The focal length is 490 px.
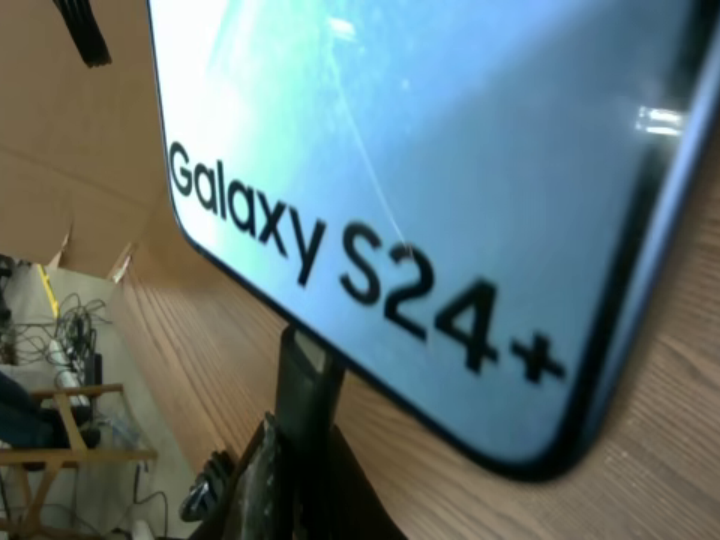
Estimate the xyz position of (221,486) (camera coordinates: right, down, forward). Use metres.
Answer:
(-0.155, 0.242, 0.529)

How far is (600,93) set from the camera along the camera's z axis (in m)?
0.032

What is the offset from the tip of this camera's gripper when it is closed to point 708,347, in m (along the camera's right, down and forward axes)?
(0.240, 0.017, 0.252)

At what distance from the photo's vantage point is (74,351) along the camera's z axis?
8.051 feet

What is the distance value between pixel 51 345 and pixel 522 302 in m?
3.131

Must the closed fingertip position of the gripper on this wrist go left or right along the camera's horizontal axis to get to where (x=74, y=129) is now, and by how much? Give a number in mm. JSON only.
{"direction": "left", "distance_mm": 391}

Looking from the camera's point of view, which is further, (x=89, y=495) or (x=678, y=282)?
(x=89, y=495)

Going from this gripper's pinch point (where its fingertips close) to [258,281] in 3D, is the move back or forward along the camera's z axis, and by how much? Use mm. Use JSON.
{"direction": "back", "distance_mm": 27}

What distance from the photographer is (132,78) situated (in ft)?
2.154

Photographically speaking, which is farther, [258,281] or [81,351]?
[81,351]

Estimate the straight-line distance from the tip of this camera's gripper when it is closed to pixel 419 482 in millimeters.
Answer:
375

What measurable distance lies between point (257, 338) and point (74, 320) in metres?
2.481

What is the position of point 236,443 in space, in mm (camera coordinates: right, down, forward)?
(-147, 205, 563)

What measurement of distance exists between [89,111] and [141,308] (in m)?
0.303

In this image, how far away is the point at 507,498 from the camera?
390 millimetres

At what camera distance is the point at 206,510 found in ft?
1.615

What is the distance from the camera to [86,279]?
263.5 cm

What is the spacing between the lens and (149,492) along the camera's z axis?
5.896 feet

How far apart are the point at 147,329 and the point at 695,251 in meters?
0.677

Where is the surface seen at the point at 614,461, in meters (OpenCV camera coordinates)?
(0.177, 0.134, 0.358)

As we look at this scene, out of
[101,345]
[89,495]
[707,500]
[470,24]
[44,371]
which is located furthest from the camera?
[44,371]

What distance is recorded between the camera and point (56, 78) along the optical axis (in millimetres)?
596

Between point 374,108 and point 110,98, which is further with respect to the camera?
point 110,98

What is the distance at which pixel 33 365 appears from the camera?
8.493ft

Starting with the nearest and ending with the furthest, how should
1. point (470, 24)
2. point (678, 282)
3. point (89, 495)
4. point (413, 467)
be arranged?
point (470, 24)
point (678, 282)
point (413, 467)
point (89, 495)

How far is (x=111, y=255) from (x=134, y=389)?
1522 millimetres

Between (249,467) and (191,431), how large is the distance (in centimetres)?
60.2
